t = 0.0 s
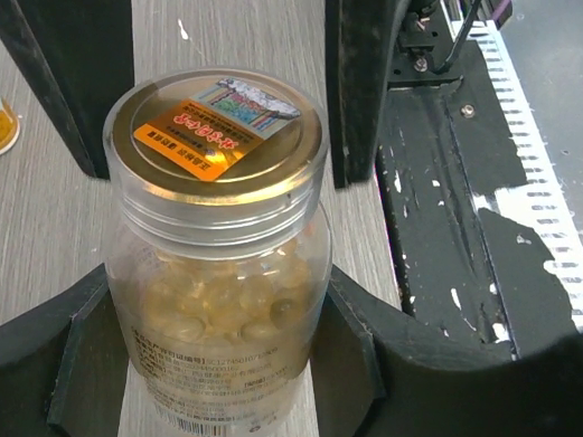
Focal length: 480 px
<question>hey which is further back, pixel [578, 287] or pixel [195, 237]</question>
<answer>Pixel [578, 287] sits farther back.</answer>
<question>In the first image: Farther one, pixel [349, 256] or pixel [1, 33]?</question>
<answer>Pixel [349, 256] is farther.</answer>
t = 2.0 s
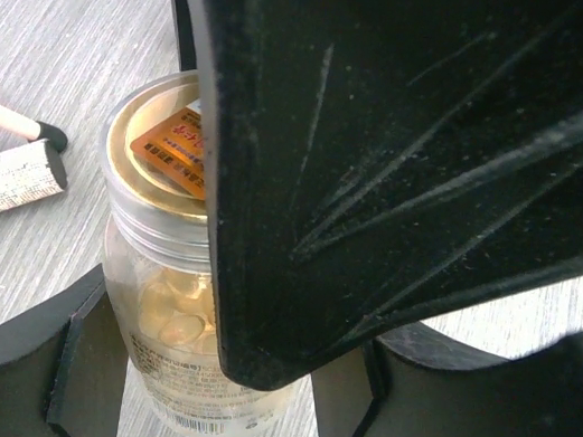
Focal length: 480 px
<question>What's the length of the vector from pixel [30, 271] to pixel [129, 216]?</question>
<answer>They're about 27.5 centimetres apart.</answer>
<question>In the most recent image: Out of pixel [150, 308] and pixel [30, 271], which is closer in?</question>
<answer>Pixel [150, 308] is closer.</answer>
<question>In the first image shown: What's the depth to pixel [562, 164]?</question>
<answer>Around 39.9 centimetres.</answer>
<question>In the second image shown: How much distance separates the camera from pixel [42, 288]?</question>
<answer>Roughly 30.4 centimetres.</answer>
